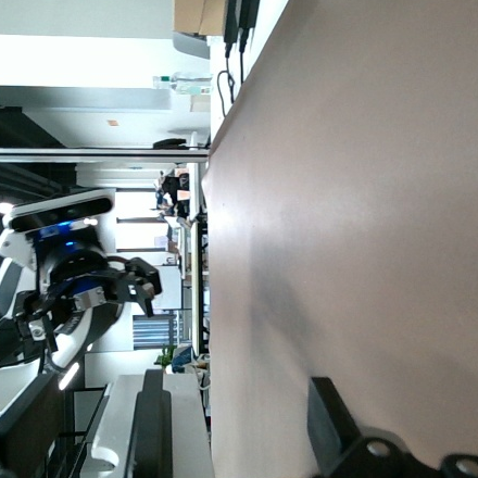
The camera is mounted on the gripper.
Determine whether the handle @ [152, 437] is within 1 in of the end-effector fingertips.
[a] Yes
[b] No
b

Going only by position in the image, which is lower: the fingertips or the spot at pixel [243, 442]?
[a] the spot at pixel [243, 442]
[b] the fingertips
a

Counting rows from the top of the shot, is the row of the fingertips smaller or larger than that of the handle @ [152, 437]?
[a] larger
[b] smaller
b

